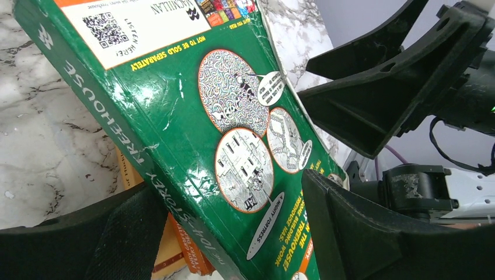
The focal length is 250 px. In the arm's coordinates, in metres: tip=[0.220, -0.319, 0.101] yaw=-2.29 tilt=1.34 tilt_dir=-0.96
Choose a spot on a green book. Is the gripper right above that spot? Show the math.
Green book: pixel (167, 66)
Spot straight below the gripper: (237, 174)
Error right in the picture ≈ -0.060 m
Error up in the picture ≈ 0.035 m
Picture right, in the arm's axes = (cos(yaw), sin(yaw)) = (cos(-2.29), sin(-2.29)) = (-0.659, -0.752)
Picture up, in the arm's axes = (-sin(yaw), cos(yaw)) = (0.752, -0.659)
Move = error right × picture right + error up × picture up = -0.060 × (-0.659, -0.752) + 0.035 × (0.752, -0.659) = (0.066, 0.022) m
Goal = tip + move = (0.220, -0.319) + (0.066, 0.022) = (0.286, -0.297) m
Distance to move = √(0.066² + 0.022²) = 0.070 m
Lined up (within 0.02 m)? 0.070 ≥ 0.02, so no
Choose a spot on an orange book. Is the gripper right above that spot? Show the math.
Orange book: pixel (170, 259)
Spot straight below the gripper: (237, 174)
Error right in the picture ≈ 0.004 m
Error up in the picture ≈ -0.050 m
Picture right, in the arm's axes = (cos(yaw), sin(yaw)) = (cos(-2.29), sin(-2.29)) = (-0.659, -0.752)
Picture up, in the arm's axes = (-sin(yaw), cos(yaw)) = (0.752, -0.659)
Move = error right × picture right + error up × picture up = 0.004 × (-0.659, -0.752) + (-0.050) × (0.752, -0.659) = (-0.040, 0.030) m
Goal = tip + move = (0.220, -0.319) + (-0.040, 0.030) = (0.180, -0.289) m
Distance to move = √((-0.040)² + 0.030²) = 0.050 m
Lined up (within 0.02 m)? 0.050 ≥ 0.02, so no
